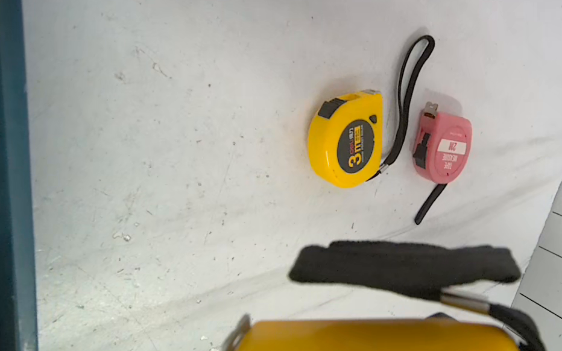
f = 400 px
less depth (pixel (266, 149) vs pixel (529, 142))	pixel (266, 149)
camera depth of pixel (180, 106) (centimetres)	23
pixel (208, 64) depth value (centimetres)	23
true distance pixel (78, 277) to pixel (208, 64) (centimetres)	12
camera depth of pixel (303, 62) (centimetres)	26
